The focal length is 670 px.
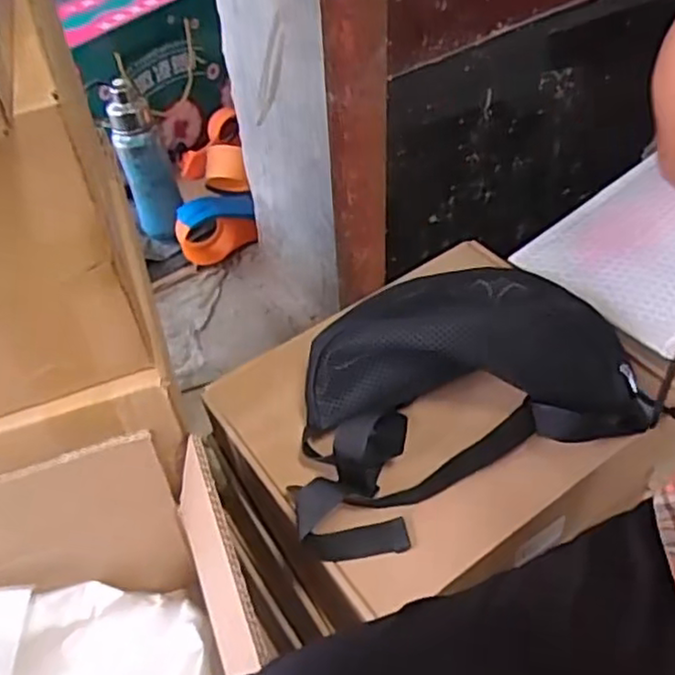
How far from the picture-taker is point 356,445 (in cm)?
46.4

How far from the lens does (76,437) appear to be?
477 mm

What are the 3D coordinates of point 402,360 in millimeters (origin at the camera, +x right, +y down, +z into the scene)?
(51, 18, 527)

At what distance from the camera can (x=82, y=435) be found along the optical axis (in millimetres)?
479

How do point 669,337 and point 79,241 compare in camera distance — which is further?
point 669,337

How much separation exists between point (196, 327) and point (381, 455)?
55.4 cm

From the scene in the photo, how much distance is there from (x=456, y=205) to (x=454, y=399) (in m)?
0.278

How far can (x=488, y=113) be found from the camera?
0.686 metres

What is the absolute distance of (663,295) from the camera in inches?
23.21

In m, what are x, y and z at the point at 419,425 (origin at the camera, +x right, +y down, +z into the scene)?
(0.067, 0.072, 0.548)

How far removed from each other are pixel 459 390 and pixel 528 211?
0.378 m

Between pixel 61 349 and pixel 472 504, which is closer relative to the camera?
pixel 61 349

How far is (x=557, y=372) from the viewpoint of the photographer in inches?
20.59

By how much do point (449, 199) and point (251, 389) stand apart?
12.40 inches

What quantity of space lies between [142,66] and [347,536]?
2.928 feet

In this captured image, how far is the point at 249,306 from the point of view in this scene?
1004mm

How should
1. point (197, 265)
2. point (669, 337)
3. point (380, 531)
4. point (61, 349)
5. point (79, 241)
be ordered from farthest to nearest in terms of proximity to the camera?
1. point (197, 265)
2. point (669, 337)
3. point (380, 531)
4. point (61, 349)
5. point (79, 241)

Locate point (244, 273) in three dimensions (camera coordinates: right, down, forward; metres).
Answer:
(-0.143, -0.098, 1.036)

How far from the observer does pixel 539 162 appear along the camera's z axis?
0.793 m

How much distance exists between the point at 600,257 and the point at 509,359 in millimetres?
186

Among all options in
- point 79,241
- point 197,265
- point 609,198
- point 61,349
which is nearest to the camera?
point 79,241

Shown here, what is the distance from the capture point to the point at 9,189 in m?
0.346

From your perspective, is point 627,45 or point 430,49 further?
point 627,45
